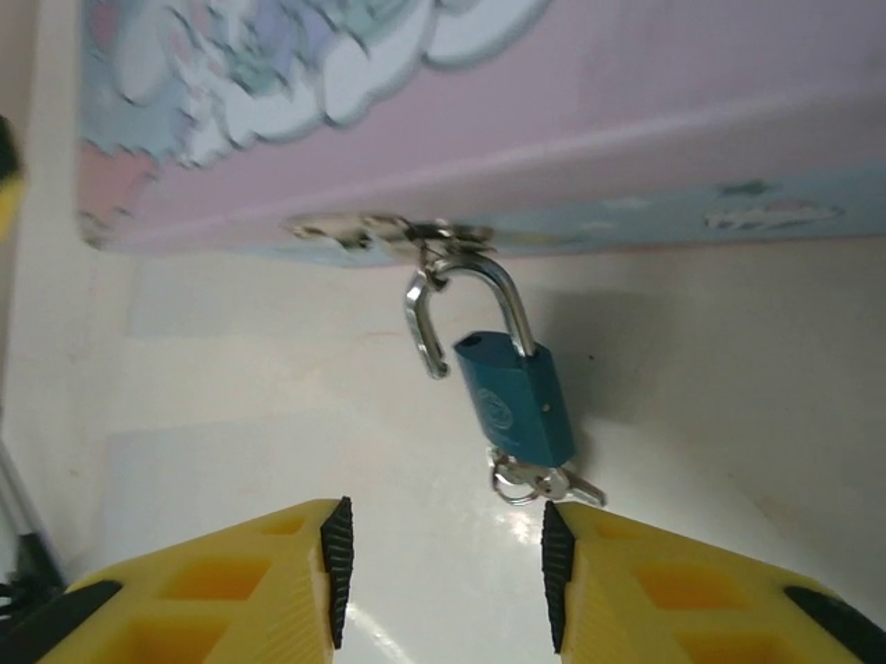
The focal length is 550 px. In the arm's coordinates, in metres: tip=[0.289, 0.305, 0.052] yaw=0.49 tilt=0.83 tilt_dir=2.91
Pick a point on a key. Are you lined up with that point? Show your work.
Key: pixel (554, 484)
Where the gripper would land if lowered straight down: (557, 485)
Error right in the image: about -0.001 m
Error up in the image: about 0.000 m
Image right, in the arm's axes = (cos(yaw), sin(yaw)) = (cos(0.49), sin(0.49)) = (0.882, 0.471)
Image up, in the arm's axes = (-sin(yaw), cos(yaw)) = (-0.471, 0.882)
Move = error right * image right + error up * image up = -0.001 * (0.882, 0.471) + 0.000 * (-0.471, 0.882) = (-0.001, 0.000) m
Target = tip + move = (0.289, 0.305) + (-0.001, 0.000) = (0.288, 0.305) m
Length of the move = sqrt((-0.001)^2 + 0.000^2) = 0.001 m
Lined up (within 0.02 m)? 0.001 < 0.02, so yes
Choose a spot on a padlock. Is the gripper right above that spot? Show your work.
Padlock: pixel (515, 401)
Where the gripper would land if lowered straight down: (557, 485)
Error right in the image: about 0.001 m
Error up in the image: about 0.020 m
Image right, in the arm's axes = (cos(yaw), sin(yaw)) = (cos(0.49), sin(0.49)) = (0.882, 0.471)
Image up, in the arm's axes = (-sin(yaw), cos(yaw)) = (-0.471, 0.882)
Move = error right * image right + error up * image up = 0.001 * (0.882, 0.471) + 0.020 * (-0.471, 0.882) = (-0.009, 0.018) m
Target = tip + move = (0.289, 0.305) + (-0.009, 0.018) = (0.280, 0.323) m
Length of the move = sqrt((-0.009)^2 + 0.018^2) = 0.02012 m
Lined up (within 0.02 m)? 0.02012 >= 0.02, so no
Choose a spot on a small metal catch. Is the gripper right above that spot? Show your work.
Small metal catch: pixel (417, 233)
Where the gripper would land if lowered straight down: (557, 485)
Error right in the image: about 0.003 m
Error up in the image: about 0.048 m
Image right, in the arm's axes = (cos(yaw), sin(yaw)) = (cos(0.49), sin(0.49)) = (0.882, 0.471)
Image up, in the arm's axes = (-sin(yaw), cos(yaw)) = (-0.471, 0.882)
Move = error right * image right + error up * image up = 0.003 * (0.882, 0.471) + 0.048 * (-0.471, 0.882) = (-0.020, 0.044) m
Target = tip + move = (0.289, 0.305) + (-0.020, 0.044) = (0.269, 0.349) m
Length of the move = sqrt((-0.020)^2 + 0.044^2) = 0.048 m
Lined up (within 0.02 m)? 0.048 >= 0.02, so no
